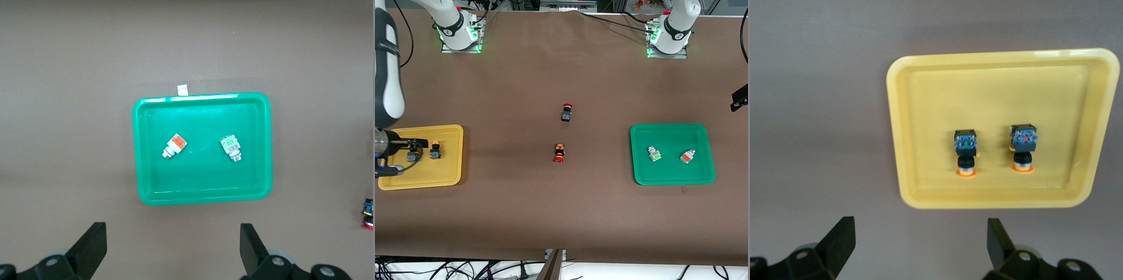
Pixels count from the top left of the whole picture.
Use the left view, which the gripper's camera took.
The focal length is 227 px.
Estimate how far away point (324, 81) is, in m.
0.57
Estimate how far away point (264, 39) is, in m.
0.56
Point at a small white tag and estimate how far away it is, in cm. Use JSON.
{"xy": [182, 89], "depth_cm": 56.4}
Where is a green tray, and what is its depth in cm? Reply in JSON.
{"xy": [143, 175], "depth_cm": 55.6}
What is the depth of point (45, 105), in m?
0.56
